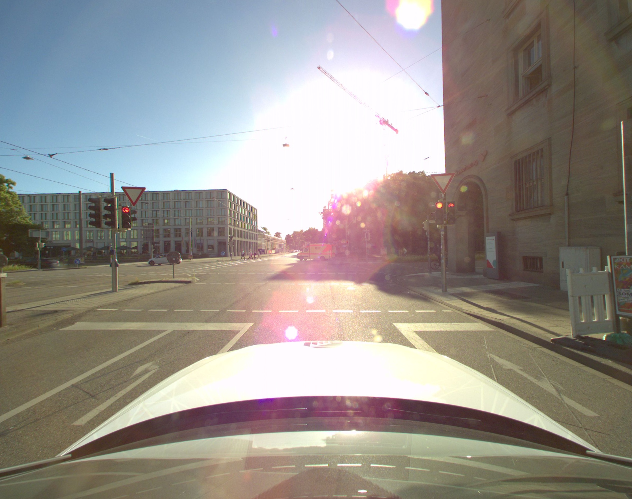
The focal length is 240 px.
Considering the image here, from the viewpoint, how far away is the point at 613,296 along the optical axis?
3.54 m

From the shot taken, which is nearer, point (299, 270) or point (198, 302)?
point (198, 302)

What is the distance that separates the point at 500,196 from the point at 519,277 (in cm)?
334

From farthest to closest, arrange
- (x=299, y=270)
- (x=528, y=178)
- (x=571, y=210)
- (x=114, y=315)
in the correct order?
(x=299, y=270)
(x=528, y=178)
(x=571, y=210)
(x=114, y=315)

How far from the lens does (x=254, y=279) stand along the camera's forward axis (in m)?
13.3

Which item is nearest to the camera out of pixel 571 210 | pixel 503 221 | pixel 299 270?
pixel 571 210

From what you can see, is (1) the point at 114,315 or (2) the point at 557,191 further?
(2) the point at 557,191

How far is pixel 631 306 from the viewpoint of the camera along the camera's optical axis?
340 cm

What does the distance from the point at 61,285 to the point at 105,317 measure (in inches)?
408

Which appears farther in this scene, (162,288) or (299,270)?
(299,270)

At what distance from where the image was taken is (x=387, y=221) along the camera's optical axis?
41.9 meters

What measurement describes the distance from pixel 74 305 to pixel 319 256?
31.9m

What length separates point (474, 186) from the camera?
1317cm

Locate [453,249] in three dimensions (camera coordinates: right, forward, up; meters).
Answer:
(7.88, 13.76, -0.01)

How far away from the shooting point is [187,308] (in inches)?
263

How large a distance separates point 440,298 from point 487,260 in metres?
4.62

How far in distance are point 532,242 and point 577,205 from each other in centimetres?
186

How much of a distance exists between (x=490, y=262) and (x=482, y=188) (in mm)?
3473

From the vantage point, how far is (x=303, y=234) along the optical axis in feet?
251

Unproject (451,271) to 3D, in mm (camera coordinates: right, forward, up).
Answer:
(7913, 13982, -1281)

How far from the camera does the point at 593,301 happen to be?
3.62 metres

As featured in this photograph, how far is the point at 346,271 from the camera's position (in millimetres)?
17434

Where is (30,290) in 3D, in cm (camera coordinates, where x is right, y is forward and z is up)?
(-1242, 1078, -178)
